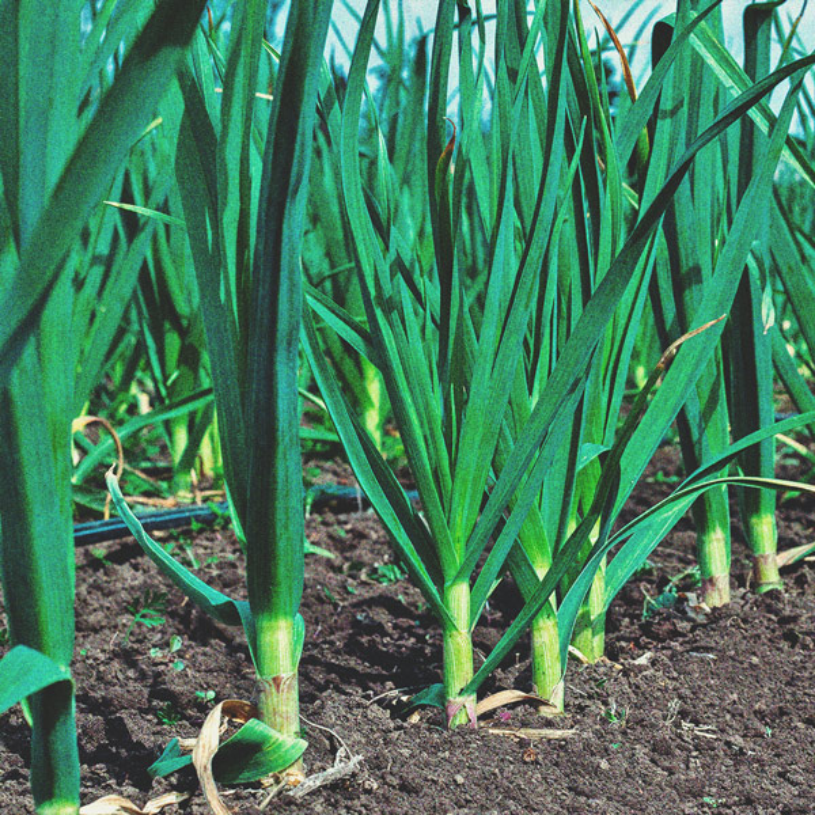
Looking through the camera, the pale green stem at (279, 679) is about 33.4 in away.
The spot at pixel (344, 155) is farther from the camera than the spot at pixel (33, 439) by 6.8 in.
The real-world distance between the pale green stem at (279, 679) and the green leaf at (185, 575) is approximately 3.4 in.
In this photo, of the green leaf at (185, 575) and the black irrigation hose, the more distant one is the black irrigation hose.
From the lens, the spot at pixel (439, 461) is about 36.4 in away.
